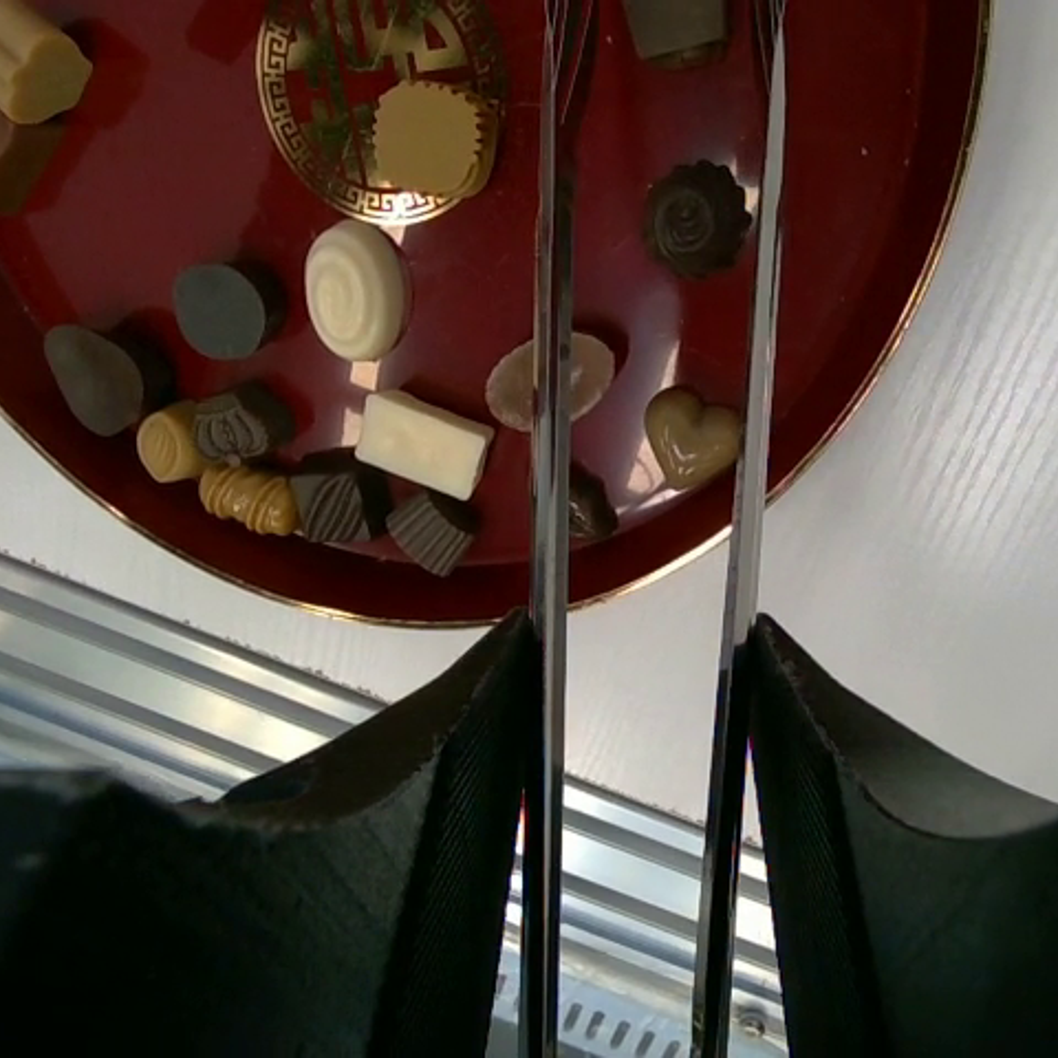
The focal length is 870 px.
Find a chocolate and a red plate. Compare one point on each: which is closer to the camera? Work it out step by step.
Chocolate: at (693, 219), depth ≈ 21.3 cm
Red plate: at (170, 177), depth ≈ 24.5 cm
Depths: 21.3 < 24.5
Closer to the camera: chocolate
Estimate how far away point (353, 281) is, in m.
0.235
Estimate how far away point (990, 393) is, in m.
0.236
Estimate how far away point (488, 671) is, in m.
0.111
